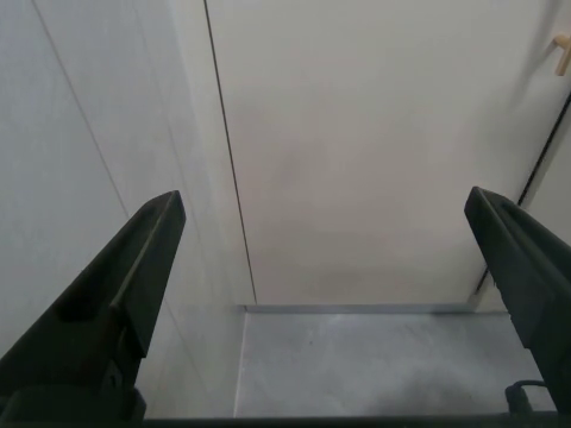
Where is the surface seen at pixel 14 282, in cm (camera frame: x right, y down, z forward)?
(-11.4, 2.9, 16.5)

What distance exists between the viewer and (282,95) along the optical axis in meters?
0.413

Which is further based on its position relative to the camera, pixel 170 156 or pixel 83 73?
pixel 170 156

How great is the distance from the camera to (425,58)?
38.6 cm

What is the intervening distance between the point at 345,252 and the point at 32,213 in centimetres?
45.9

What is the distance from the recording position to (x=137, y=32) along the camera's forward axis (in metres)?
0.274

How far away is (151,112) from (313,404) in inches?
23.00

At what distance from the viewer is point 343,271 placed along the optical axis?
61.2 centimetres

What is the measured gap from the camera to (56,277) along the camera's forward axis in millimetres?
189

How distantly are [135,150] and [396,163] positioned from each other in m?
0.314

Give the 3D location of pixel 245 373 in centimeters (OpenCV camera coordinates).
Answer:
(-7.4, 29.7, 71.8)

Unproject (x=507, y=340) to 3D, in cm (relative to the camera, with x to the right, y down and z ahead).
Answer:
(44.4, 25.4, 75.1)

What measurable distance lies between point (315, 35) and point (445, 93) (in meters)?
0.154

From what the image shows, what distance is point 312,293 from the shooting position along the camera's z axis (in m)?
0.648

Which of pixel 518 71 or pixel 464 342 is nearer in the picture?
pixel 518 71

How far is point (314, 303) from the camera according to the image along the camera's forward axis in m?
0.669

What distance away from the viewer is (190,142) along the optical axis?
404 millimetres

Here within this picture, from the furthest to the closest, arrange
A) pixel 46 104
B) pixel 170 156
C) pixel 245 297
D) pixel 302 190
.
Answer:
1. pixel 245 297
2. pixel 302 190
3. pixel 170 156
4. pixel 46 104

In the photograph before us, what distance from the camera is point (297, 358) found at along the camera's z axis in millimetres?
736

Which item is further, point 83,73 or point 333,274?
point 333,274

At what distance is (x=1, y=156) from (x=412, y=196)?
449mm

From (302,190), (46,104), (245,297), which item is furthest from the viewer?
(245,297)

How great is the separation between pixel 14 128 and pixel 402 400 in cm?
71.4
